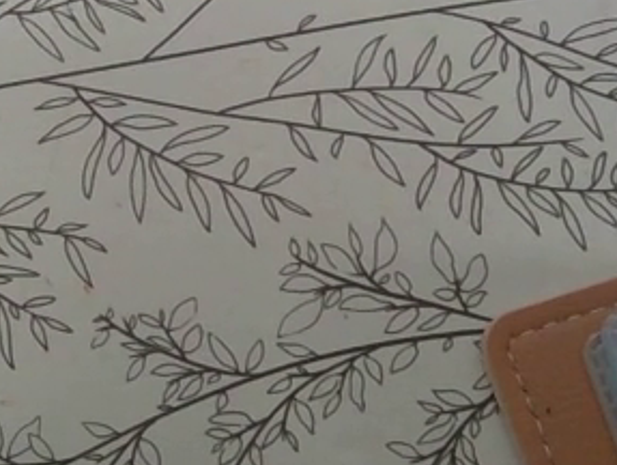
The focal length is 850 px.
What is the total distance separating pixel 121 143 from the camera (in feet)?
0.387

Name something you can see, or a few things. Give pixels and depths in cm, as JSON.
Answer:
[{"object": "floral tablecloth", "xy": [196, 89], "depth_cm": 11.9}]

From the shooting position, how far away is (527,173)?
0.114 metres

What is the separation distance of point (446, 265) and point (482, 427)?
0.067 feet

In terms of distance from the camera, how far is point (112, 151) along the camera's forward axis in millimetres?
118

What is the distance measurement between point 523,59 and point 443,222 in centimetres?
2.5

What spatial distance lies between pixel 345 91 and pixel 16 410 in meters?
0.062

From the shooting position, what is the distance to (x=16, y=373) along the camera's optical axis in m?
0.114

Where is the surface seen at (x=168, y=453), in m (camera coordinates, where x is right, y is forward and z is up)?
(-0.018, 0.111, -0.029)

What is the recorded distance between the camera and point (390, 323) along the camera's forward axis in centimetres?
11.2

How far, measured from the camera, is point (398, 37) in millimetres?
118

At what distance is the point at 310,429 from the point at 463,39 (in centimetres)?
5.6

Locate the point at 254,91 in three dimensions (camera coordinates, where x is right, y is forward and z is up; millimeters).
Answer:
(-8, 118, 20)

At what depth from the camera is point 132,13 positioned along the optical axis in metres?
0.121

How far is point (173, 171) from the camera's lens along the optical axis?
0.117m
